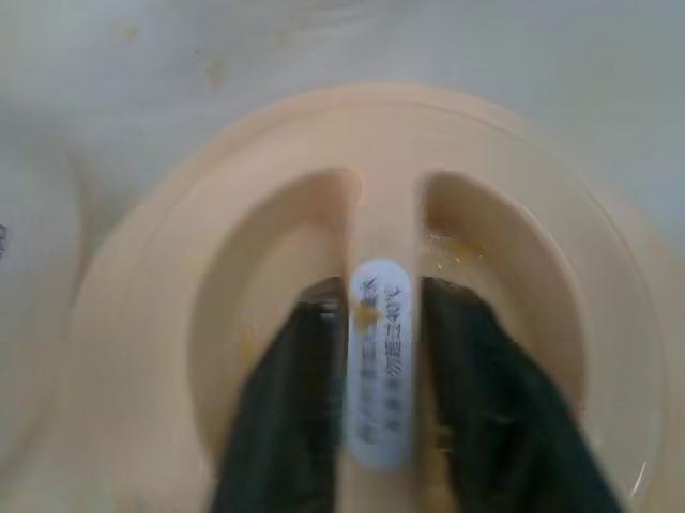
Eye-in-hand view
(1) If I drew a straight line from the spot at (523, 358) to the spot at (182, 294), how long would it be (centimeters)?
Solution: about 6.7 centimeters
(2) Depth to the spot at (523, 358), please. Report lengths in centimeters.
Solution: about 7.1 centimeters
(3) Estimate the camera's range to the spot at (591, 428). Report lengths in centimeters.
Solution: about 7.8 centimeters
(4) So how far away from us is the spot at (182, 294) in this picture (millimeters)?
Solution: about 88 millimeters
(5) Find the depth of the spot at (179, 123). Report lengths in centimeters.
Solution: about 11.9 centimeters
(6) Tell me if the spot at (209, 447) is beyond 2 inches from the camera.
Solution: yes
